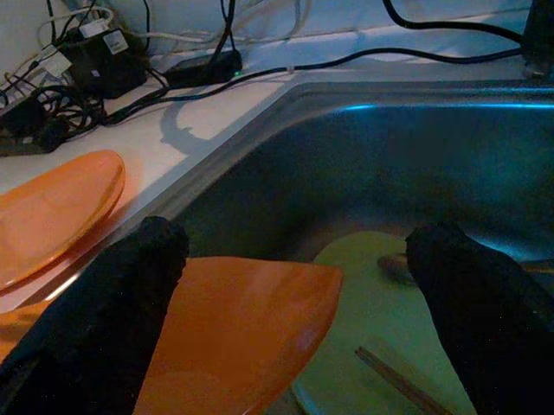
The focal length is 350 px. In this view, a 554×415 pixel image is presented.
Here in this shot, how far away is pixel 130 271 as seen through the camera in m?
0.070

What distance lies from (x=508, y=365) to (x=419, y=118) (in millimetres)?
313

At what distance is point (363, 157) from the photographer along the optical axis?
15.56 inches

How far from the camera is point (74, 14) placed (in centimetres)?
69.4

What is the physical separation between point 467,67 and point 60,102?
0.647 metres

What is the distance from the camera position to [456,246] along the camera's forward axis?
0.266 feet

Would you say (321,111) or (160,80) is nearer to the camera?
(321,111)

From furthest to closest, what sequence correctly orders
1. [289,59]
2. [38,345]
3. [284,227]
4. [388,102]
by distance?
[289,59] → [284,227] → [388,102] → [38,345]

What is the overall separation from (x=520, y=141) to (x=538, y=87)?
0.148ft

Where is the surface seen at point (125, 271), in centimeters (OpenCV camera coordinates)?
(-3.1, 1.4, 7.0)

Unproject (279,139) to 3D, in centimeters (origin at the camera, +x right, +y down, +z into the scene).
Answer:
(0.1, -7.1, 38.6)

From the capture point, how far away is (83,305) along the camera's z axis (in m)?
0.062

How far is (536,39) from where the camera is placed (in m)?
0.274

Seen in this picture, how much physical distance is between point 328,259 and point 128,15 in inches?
24.38

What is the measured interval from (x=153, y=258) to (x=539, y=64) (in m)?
0.350

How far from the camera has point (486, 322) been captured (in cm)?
7.0

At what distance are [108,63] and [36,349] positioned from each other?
726mm

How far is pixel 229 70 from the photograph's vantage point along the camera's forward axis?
54.3 centimetres

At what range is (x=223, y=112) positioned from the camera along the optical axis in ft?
1.514

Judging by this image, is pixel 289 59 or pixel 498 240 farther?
pixel 289 59

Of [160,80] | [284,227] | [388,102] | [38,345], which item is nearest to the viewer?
[38,345]

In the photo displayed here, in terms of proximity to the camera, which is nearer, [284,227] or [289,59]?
[284,227]

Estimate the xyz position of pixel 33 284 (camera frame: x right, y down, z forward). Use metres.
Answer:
(-0.205, 0.067, 0.286)
